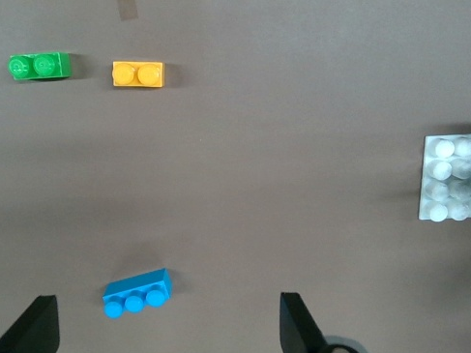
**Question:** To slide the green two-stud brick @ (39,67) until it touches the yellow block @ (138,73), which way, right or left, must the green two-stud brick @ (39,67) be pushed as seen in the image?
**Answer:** Right.

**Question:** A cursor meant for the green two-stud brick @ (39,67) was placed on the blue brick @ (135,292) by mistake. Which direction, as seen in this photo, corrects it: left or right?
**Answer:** Left.

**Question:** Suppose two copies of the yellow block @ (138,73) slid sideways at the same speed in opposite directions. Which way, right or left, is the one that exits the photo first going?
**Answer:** Left.

